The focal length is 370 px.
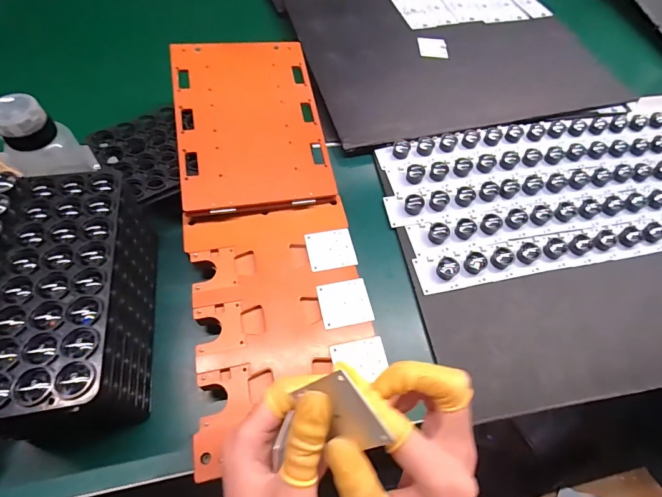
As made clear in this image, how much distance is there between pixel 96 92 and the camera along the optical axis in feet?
2.401

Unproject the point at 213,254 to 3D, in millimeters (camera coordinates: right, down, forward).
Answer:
(-119, 6, 377)

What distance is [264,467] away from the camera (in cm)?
21.0

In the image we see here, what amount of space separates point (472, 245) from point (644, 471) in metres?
0.804

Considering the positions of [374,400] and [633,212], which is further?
[633,212]

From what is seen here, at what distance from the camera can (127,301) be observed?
31.6cm

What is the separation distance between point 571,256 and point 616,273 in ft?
0.179

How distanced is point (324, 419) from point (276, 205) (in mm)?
250

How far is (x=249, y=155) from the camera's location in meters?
0.412

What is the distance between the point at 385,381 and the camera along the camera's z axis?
0.222 meters

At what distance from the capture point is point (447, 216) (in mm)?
451

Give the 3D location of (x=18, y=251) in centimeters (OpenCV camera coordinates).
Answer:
(-23.9, 0.2, 28.5)

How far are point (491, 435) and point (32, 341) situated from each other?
2.794 feet

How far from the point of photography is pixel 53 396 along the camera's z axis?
0.784 feet

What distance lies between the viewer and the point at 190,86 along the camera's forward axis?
0.432m

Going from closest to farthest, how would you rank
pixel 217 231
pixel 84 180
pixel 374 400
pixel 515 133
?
pixel 374 400
pixel 84 180
pixel 217 231
pixel 515 133

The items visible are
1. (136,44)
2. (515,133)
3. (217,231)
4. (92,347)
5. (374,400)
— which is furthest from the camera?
(136,44)

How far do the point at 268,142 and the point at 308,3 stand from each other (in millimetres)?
347

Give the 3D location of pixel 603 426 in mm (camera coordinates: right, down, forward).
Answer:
(619, 404, 850)

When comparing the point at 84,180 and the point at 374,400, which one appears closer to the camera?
the point at 374,400

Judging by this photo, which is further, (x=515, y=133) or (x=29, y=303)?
(x=515, y=133)

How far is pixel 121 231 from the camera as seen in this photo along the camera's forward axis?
0.326 meters

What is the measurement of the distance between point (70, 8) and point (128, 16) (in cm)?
10.0
